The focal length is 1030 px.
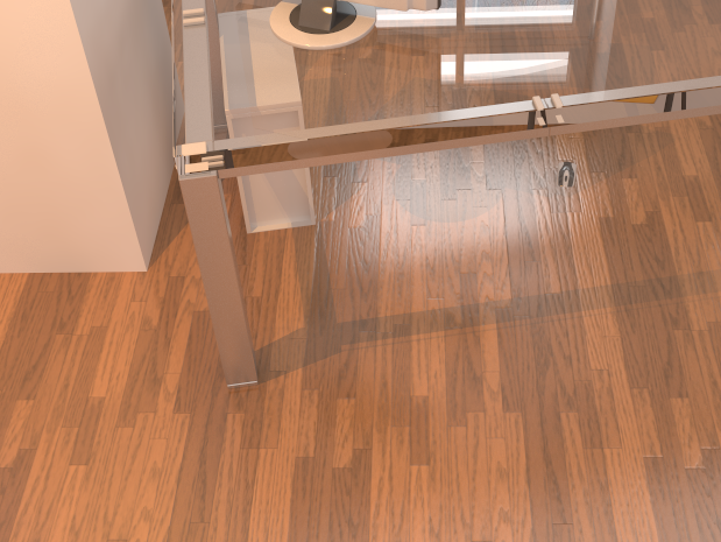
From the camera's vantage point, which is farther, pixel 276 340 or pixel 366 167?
pixel 366 167

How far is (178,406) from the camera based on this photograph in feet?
8.35

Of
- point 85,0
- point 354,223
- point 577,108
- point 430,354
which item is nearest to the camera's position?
point 577,108

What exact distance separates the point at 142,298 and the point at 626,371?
4.20 feet

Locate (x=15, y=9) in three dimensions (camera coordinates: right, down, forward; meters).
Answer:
(-0.76, -0.58, 2.28)

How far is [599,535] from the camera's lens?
2.24 meters

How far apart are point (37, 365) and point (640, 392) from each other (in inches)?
59.5

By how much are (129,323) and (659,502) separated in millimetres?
1399

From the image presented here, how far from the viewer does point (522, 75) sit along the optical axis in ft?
7.09

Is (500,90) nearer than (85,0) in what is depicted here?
Yes

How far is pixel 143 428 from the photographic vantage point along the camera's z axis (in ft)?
8.22

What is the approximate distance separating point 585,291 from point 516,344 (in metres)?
0.26

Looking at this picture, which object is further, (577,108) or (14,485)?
(14,485)

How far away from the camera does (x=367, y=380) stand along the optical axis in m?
2.57

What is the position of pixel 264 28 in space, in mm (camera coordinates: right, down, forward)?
(-217, -552, 2338)

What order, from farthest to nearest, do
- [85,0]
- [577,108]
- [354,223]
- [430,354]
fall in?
[354,223]
[430,354]
[85,0]
[577,108]

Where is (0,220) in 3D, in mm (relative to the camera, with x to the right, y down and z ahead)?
(-958, -134, 2753)

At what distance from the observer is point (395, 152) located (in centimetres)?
213

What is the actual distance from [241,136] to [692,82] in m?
0.93

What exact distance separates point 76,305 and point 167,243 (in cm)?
32

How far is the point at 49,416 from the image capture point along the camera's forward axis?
254 centimetres

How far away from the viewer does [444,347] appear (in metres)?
2.63

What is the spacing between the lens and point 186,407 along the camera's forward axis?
8.34ft
